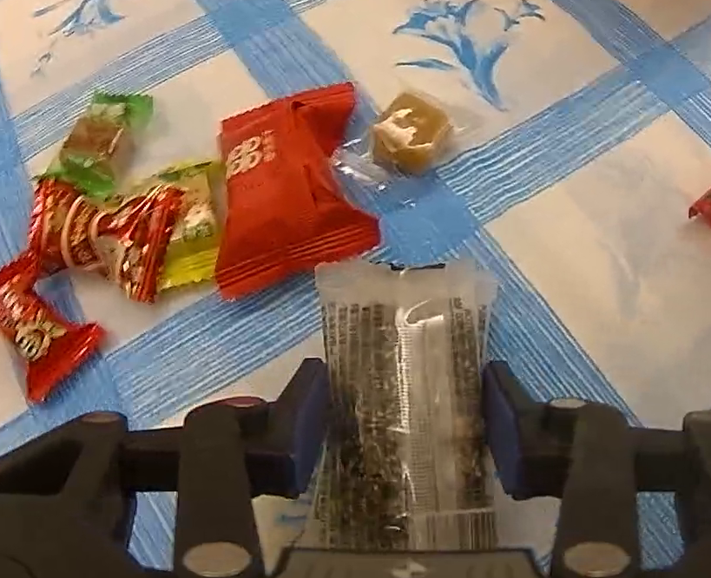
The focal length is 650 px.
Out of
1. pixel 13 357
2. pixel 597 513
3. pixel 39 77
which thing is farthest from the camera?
pixel 39 77

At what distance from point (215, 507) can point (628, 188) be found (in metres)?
0.178

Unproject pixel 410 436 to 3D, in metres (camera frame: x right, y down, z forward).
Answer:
(0.012, 0.034, 0.147)

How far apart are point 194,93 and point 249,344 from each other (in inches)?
3.90

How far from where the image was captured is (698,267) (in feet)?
0.622

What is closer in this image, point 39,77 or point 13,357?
point 13,357

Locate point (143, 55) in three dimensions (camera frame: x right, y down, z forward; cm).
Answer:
(-8.5, -9.0, 23.4)

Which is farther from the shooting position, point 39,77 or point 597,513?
point 39,77

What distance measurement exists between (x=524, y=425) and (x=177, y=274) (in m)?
0.121

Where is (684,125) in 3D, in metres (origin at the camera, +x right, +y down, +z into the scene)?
(0.122, -0.059, 0.212)

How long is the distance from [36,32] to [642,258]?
26.0 cm

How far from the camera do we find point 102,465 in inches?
3.29

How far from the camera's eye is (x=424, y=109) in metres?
0.200

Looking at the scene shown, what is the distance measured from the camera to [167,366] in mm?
184

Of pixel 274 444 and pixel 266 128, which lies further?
pixel 266 128

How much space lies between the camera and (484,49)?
0.748 ft

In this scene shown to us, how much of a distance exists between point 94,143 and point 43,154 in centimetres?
3.3

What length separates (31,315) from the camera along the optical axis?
0.173m

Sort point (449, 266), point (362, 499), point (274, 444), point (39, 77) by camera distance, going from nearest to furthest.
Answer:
point (274, 444), point (362, 499), point (449, 266), point (39, 77)

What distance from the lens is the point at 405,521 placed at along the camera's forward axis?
14.0 centimetres

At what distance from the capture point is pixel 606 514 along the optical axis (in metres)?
0.070

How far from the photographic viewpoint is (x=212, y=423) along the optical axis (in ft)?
0.315

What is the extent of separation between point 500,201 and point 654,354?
0.225 ft
